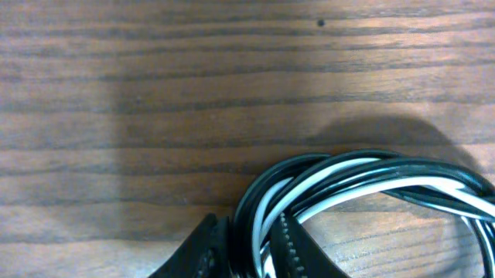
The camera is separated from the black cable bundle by 9 cm.
